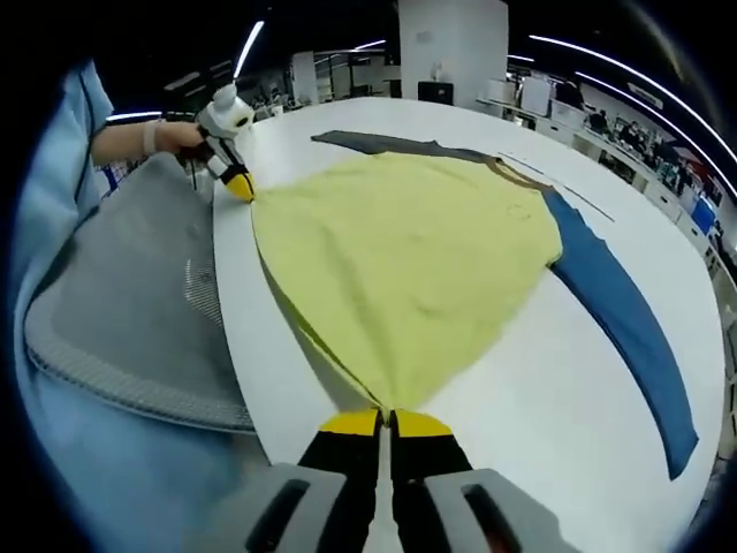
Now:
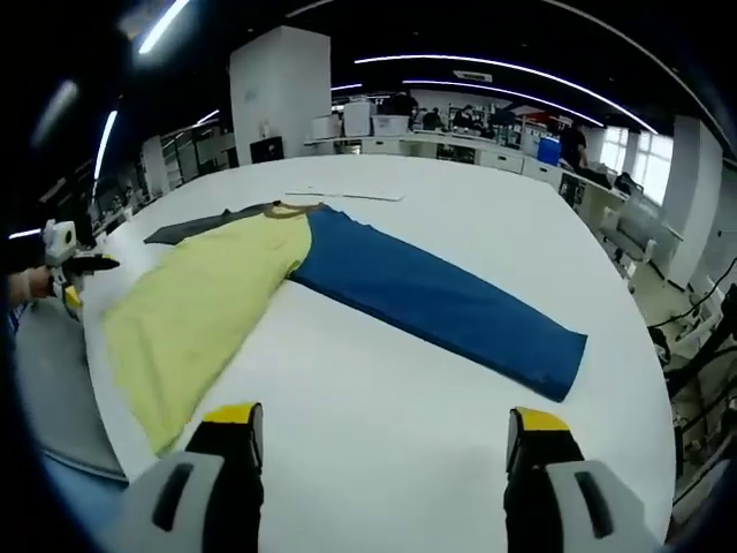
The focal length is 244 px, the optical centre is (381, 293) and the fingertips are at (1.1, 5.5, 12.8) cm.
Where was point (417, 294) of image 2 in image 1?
[646, 349]
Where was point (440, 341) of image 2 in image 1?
[651, 404]
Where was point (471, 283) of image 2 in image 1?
[669, 357]
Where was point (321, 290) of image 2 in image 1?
[586, 304]
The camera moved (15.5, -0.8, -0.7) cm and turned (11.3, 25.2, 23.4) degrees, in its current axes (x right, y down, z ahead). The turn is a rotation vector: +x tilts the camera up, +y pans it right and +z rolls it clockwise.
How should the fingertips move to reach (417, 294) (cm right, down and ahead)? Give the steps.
In image 1: (646, 349)
Lens distortion: too large to triangulate
Depth ~ 22.4 cm
Right of the camera = (x - centre x) * depth / focal length = (417 - 381) * 22.4 / 244 = 3.3 cm
Down from the camera = (y - centre y) * depth / focal length = (294 - 293) * 22.4 / 244 = 0.1 cm
From the fingertips = (right, down, depth) - fingertips = (3.3, 0.1, 22.4) - (1.1, 5.5, 12.8) = (2.2, -5.4, 9.6) cm
Between the fingers? no
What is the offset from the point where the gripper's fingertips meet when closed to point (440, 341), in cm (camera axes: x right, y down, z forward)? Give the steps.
In image 1: (651, 404)
Lens distortion: too large to triangulate
Depth ~ 18.2 cm
Right of the camera ~ 4.6 cm
Down from the camera ~ 3.7 cm
From the fingertips = (right, down, depth) - fingertips = (4.6, 3.7, 18.2) - (1.1, 5.5, 12.8) = (3.5, -1.8, 5.4) cm
Between the fingers? no
